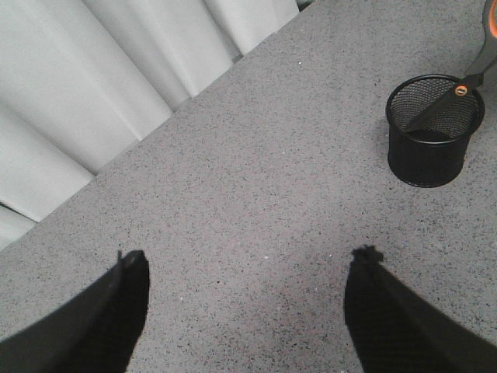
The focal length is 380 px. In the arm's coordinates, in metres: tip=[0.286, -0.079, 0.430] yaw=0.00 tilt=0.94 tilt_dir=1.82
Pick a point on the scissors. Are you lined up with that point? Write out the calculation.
Scissors: at (482, 71)
Where the gripper would land if it went straight down: (340, 365)
Gap right in the image ≈ 0.165 m
Gap up in the image ≈ 0.235 m
Image right, in the arm's axes = (cos(yaw), sin(yaw)) = (cos(0.00), sin(0.00)) = (1.000, 0.000)
Image up, in the arm's axes = (-sin(yaw), cos(yaw)) = (0.000, 1.000)
Move = gap right × image right + gap up × image up = 0.165 × (1.000, 0.000) + 0.235 × (0.000, 1.000) = (0.165, 0.235) m
Goal = tip + move = (0.286, -0.079) + (0.165, 0.235) = (0.451, 0.156) m
Length of the move = √(0.165² + 0.235²) = 0.287 m
Lined up (within 0.02 m)? 0.287 ≥ 0.02, so no
